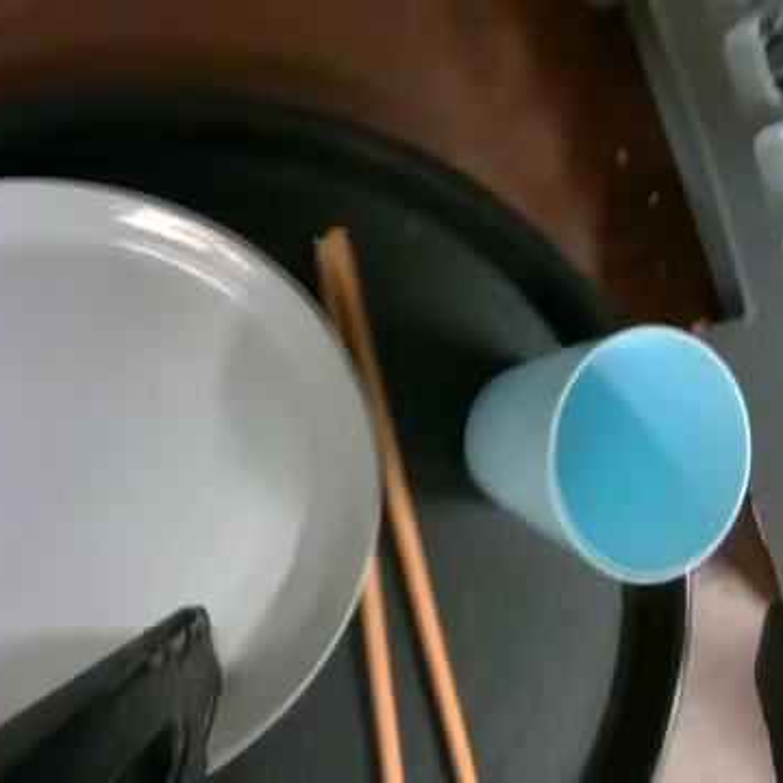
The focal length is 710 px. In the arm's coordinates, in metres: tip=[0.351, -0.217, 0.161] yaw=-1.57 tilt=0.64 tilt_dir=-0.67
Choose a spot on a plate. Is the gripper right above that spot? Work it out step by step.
Plate: pixel (88, 466)
Going straight down, the gripper lands at: (286, 501)
Error right in the image: about -0.062 m
Error up in the image: about 0.013 m
Image right, in the arm's axes = (cos(yaw), sin(yaw)) = (cos(-1.57), sin(-1.57)) = (0.001, -1.000)
Image up, in the arm's axes = (-sin(yaw), cos(yaw)) = (1.000, 0.001)
Move = error right * image right + error up * image up = -0.062 * (0.001, -1.000) + 0.013 * (1.000, 0.001) = (0.013, 0.062) m
Target = tip + move = (0.351, -0.217) + (0.013, 0.062) = (0.364, -0.155) m
Length of the move = sqrt(0.013^2 + 0.062^2) = 0.063 m
Lined up (within 0.02 m)? 0.063 >= 0.02, so no
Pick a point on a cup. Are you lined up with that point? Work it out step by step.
Cup: pixel (610, 442)
Going straight down, the gripper lands at: (286, 501)
Error right in the image: about 0.116 m
Error up in the image: about 0.021 m
Image right, in the arm's axes = (cos(yaw), sin(yaw)) = (cos(-1.57), sin(-1.57)) = (0.001, -1.000)
Image up, in the arm's axes = (-sin(yaw), cos(yaw)) = (1.000, 0.001)
Move = error right * image right + error up * image up = 0.116 * (0.001, -1.000) + 0.021 * (1.000, 0.001) = (0.021, -0.116) m
Target = tip + move = (0.351, -0.217) + (0.021, -0.116) = (0.372, -0.333) m
Length of the move = sqrt(0.021^2 + (-0.116)^2) = 0.118 m
Lined up (within 0.02 m)? 0.118 >= 0.02, so no
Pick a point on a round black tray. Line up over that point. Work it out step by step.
Round black tray: pixel (566, 640)
Going straight down, the gripper lands at: (286, 501)
Error right in the image: about 0.119 m
Error up in the image: about -0.065 m
Image right, in the arm's axes = (cos(yaw), sin(yaw)) = (cos(-1.57), sin(-1.57)) = (0.001, -1.000)
Image up, in the arm's axes = (-sin(yaw), cos(yaw)) = (1.000, 0.001)
Move = error right * image right + error up * image up = 0.119 * (0.001, -1.000) + (-0.065) * (1.000, 0.001) = (-0.065, -0.119) m
Target = tip + move = (0.351, -0.217) + (-0.065, -0.119) = (0.286, -0.336) m
Length of the move = sqrt((-0.065)^2 + (-0.119)^2) = 0.136 m
Lined up to begin with (within 0.02 m)? 0.136 >= 0.02, so no
